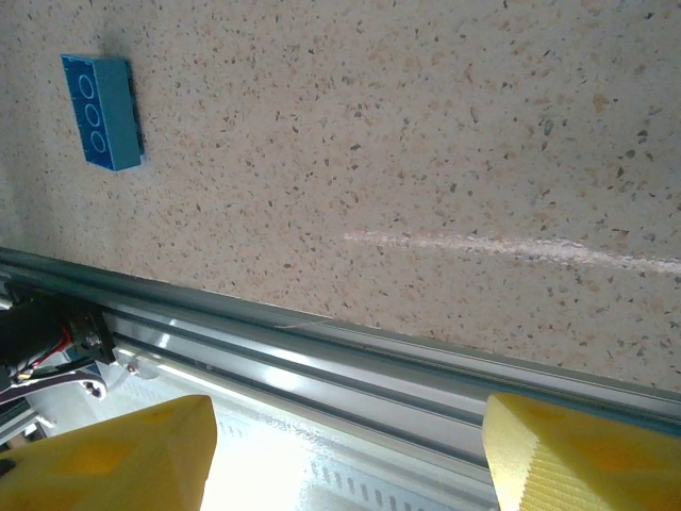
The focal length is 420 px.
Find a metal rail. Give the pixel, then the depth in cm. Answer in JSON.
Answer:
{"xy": [404, 362], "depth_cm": 23.6}

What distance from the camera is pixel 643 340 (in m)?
0.158

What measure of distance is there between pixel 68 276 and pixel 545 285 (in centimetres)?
44.5

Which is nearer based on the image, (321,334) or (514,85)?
(514,85)

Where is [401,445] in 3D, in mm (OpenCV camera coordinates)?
(37, 115, 256)

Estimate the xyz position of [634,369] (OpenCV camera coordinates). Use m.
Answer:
(0.117, 0.044, 0.165)

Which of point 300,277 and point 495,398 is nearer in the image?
point 495,398

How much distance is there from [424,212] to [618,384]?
0.113m

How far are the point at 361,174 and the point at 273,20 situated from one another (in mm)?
79

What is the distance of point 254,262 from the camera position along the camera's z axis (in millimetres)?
258

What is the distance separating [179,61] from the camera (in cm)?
22.5

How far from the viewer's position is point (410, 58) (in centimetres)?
16.2

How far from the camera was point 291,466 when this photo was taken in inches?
13.24

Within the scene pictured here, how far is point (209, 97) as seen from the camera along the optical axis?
8.81 inches

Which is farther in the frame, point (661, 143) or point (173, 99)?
point (173, 99)

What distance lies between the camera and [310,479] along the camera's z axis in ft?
1.083

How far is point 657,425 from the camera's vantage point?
0.177 m

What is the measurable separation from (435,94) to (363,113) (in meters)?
0.033
